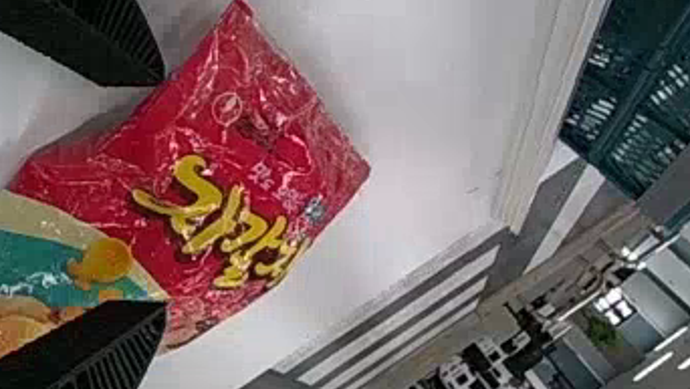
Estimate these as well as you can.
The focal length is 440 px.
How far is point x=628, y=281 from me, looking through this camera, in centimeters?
1350.2
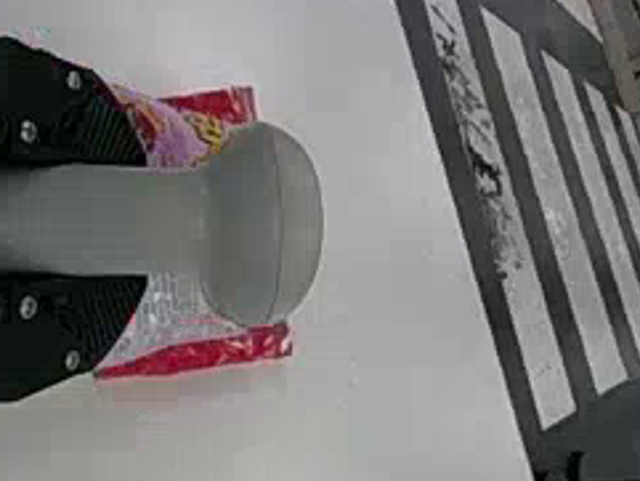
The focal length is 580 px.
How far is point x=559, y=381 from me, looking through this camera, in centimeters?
256.7
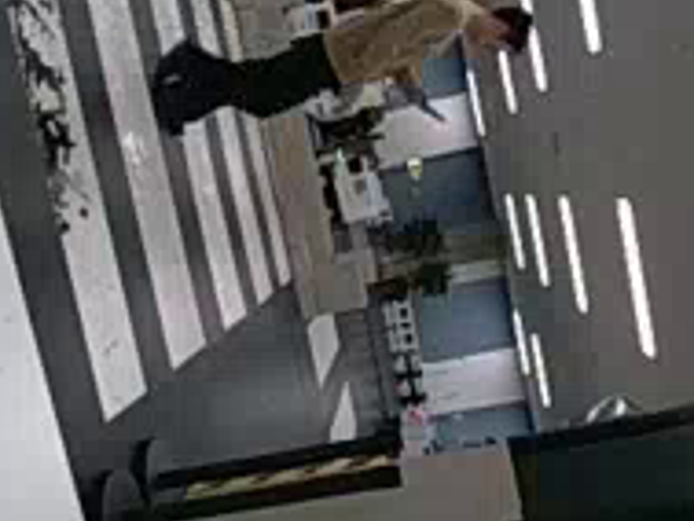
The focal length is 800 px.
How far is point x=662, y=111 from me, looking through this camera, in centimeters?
507.7
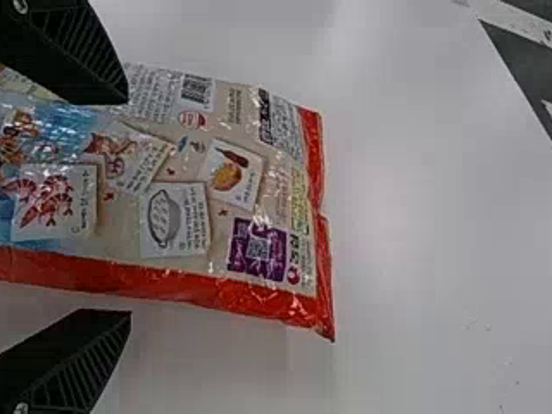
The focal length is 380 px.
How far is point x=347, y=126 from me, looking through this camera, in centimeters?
34.0
